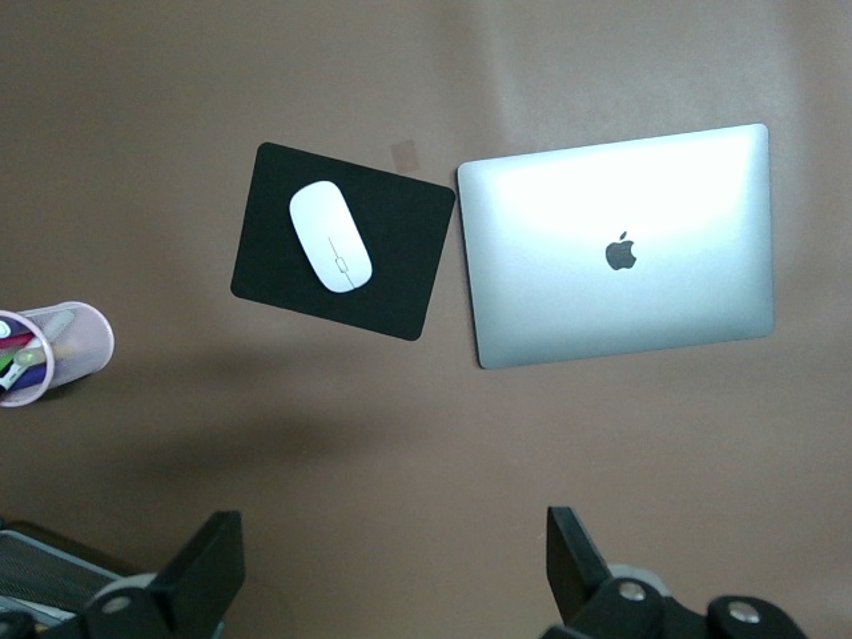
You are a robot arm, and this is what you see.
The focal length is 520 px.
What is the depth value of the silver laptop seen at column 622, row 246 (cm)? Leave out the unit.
51.3
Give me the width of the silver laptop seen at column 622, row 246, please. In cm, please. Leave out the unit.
20.7
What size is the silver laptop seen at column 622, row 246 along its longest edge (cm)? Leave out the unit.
29.9
